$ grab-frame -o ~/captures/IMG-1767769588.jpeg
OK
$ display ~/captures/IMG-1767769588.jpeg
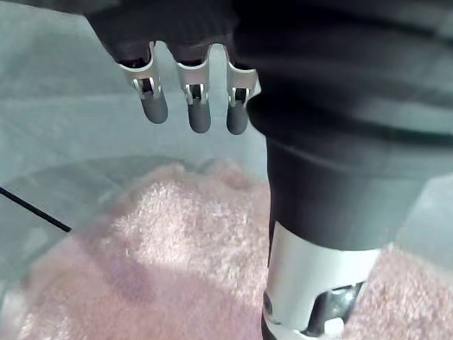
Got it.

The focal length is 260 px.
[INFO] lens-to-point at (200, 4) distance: 7.0 cm
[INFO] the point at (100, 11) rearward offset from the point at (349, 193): 3.6 cm
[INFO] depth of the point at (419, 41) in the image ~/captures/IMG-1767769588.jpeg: 3.7 cm
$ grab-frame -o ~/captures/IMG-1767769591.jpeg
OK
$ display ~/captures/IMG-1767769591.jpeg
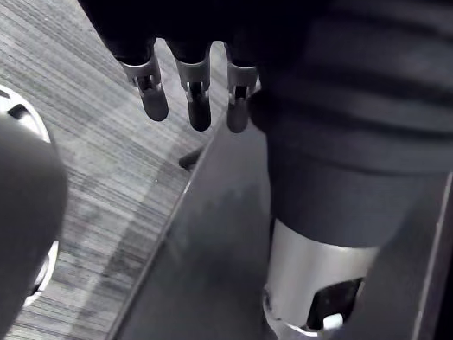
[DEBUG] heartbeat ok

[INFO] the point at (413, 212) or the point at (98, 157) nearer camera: the point at (413, 212)
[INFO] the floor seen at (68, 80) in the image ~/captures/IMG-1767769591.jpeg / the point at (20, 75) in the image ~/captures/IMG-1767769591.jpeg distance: 7.8 cm
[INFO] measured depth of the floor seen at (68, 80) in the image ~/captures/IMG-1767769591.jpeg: 56.7 cm
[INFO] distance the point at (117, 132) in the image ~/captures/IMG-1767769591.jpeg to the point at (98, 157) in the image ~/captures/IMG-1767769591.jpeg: 6.8 cm
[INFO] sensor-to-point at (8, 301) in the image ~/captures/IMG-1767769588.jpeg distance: 13.8 cm
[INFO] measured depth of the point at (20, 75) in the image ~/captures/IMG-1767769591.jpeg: 52.8 cm
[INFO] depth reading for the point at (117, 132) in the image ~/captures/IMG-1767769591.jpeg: 60.6 cm
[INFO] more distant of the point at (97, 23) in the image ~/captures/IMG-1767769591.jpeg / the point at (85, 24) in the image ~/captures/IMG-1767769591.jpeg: the point at (85, 24) in the image ~/captures/IMG-1767769591.jpeg
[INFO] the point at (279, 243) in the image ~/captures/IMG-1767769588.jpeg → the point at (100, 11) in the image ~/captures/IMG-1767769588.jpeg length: 9.0 cm
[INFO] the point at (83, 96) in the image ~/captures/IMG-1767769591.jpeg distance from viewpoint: 57.8 cm
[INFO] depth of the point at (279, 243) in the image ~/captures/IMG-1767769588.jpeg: 6.8 cm
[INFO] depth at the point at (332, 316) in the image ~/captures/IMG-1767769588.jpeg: 6.5 cm
